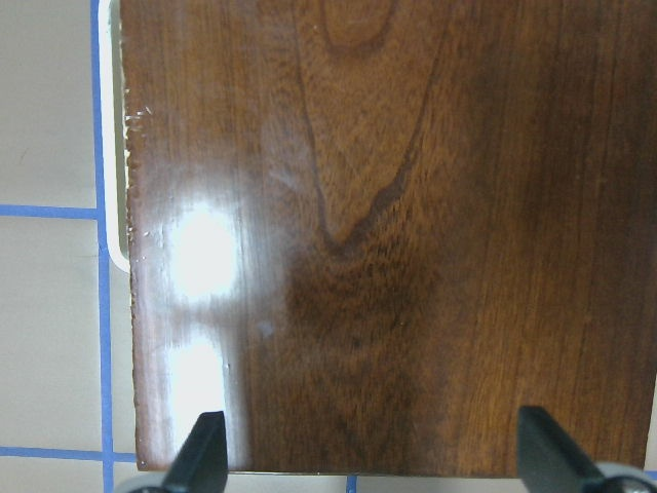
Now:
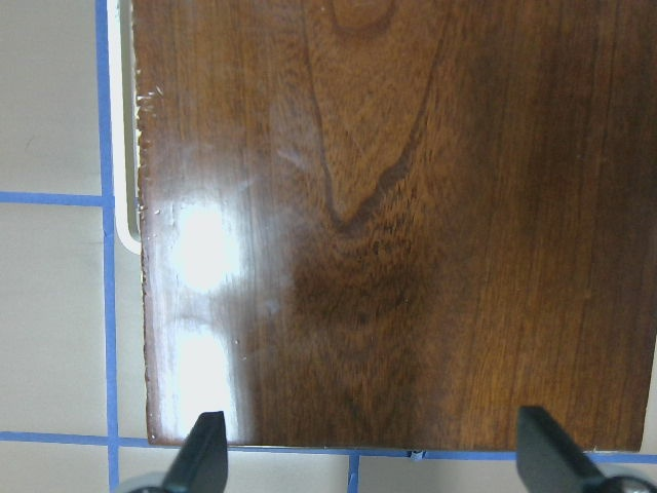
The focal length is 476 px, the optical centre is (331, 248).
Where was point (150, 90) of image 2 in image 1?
[139, 110]
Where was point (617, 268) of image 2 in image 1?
[618, 291]
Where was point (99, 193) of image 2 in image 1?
[93, 206]
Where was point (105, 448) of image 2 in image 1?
[99, 463]
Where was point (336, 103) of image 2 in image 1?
[329, 123]
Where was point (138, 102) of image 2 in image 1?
[126, 122]
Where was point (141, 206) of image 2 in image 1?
[129, 228]
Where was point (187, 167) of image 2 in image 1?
[176, 188]
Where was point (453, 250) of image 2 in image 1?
[449, 272]
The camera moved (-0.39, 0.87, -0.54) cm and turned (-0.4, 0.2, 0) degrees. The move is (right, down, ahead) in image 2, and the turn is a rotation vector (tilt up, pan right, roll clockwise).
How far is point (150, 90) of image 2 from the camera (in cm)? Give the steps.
In image 1: (139, 110)
Lens distortion: small
Without the rotation = (139, 110) rotated by (0.4, -0.2, 0) degrees = (137, 106)
Parallax in y = 106 − 90 = 16 px
Pixels from centre = 106 − 248 = -142 px
Depth = (focal length × move down − pixels from centre × move ahead) ÷ parallax = (476 × 0.87 − (-142) × (-0.54)) ÷ 16 = (414.12 − 76.68) ÷ 16 = 337.44 ÷ 16 = 21.1 cm
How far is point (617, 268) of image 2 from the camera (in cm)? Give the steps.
In image 1: (618, 291)
Lens distortion: small
Without the rotation = (618, 291) rotated by (0.4, -0.2, 0) degrees = (616, 288)
Parallax in y = 288 − 268 = 20 px
Pixels from centre = 288 − 248 = 40 px
Depth = (focal length × move down − pixels from centre × move ahead) ÷ parallax = (476 × 0.87 − 40 × (-0.54)) ÷ 20 = (414.12 − (-21.6)) ÷ 20 = 435.72 ÷ 20 = 21.8 cm
